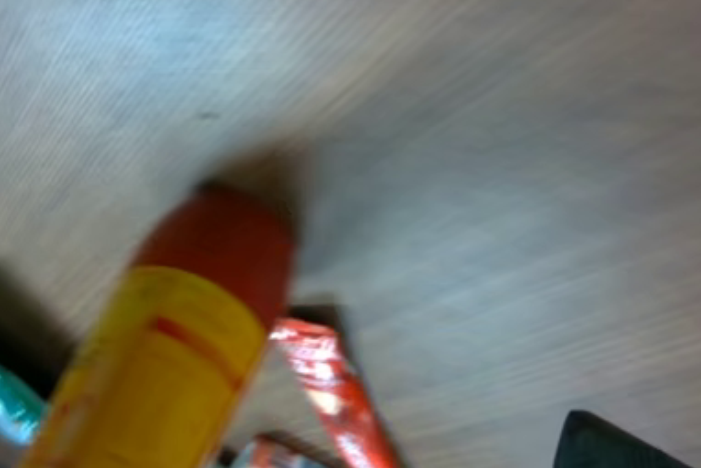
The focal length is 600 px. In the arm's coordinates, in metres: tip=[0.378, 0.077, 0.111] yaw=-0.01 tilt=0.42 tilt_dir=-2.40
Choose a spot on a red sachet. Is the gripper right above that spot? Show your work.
Red sachet: pixel (309, 342)
Going straight down, the gripper lands at: (400, 81)
Offset right in the picture ≈ -0.021 m
Offset up in the picture ≈ -0.131 m
Picture right, in the arm's axes = (cos(yaw), sin(yaw)) = (cos(-0.01), sin(-0.01)) = (1.000, -0.010)
Picture up, in the arm's axes = (-sin(yaw), cos(yaw)) = (0.010, 1.000)
Move = offset right * picture right + offset up * picture up = -0.021 * (1.000, -0.010) + (-0.131) * (0.010, 1.000) = (-0.022, -0.131) m
New position = tip + move = (0.378, 0.077) + (-0.022, -0.131) = (0.356, -0.054) m
Distance to move = sqrt((-0.022)^2 + (-0.131)^2) = 0.133 m
Lined up (within 0.02 m)? 0.133 >= 0.02, so no
